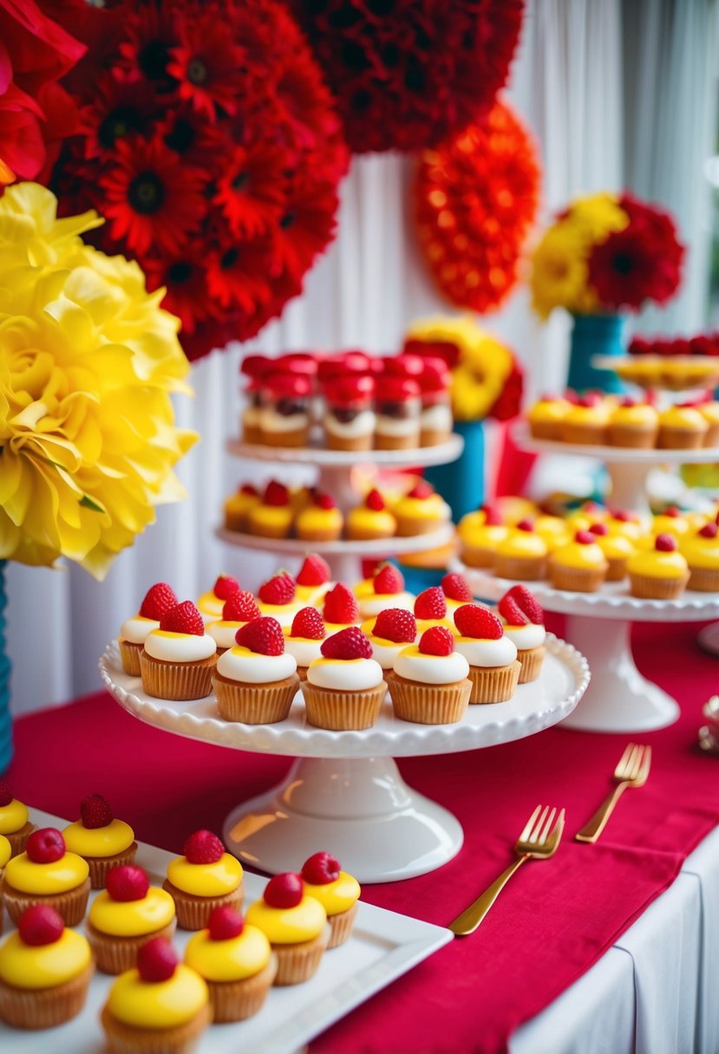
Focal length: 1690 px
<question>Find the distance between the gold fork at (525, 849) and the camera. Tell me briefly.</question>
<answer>Roughly 1.02 m from the viewpoint.</answer>
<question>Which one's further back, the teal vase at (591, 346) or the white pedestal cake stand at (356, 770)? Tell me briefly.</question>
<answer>Farther: the teal vase</answer>
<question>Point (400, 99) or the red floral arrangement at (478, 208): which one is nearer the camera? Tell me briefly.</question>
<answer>Point (400, 99), by the look of it.</answer>
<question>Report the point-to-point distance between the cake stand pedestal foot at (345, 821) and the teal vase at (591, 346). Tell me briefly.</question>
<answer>Just about 1.01 m.</answer>
